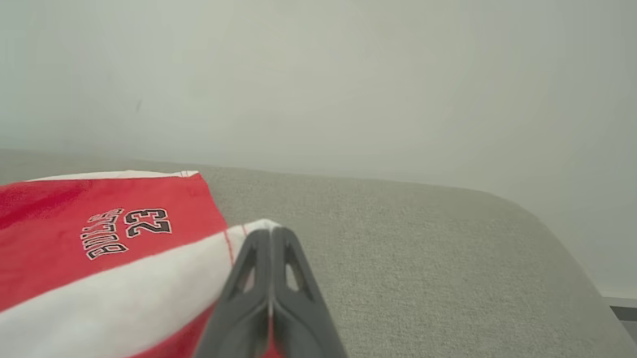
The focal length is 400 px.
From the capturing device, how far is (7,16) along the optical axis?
0.48m

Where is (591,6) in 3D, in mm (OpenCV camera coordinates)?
(294, -185, 471)

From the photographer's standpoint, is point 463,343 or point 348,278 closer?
point 463,343

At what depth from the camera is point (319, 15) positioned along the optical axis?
0.48 metres

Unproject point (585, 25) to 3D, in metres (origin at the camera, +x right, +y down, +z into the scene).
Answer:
(0.294, -0.168, 0.480)

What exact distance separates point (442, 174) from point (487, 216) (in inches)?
5.00

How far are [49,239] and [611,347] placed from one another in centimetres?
45.2

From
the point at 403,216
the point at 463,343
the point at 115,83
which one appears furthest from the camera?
the point at 115,83

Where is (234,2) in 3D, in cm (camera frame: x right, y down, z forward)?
(-9.7, -20.0, 47.3)

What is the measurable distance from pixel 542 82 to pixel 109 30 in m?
0.52

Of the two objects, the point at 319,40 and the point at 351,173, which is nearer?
the point at 319,40

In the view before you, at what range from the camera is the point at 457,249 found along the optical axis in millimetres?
380

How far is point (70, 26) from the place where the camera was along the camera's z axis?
1.587ft

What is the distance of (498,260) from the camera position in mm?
378

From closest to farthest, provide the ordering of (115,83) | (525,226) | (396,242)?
1. (396,242)
2. (525,226)
3. (115,83)

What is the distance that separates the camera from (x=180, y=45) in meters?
0.49

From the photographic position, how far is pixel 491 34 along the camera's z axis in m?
0.49

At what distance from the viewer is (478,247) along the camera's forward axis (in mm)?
391

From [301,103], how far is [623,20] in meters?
0.37

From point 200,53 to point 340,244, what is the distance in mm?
307

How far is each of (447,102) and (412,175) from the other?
106 mm

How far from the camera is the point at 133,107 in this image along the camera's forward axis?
0.53 m
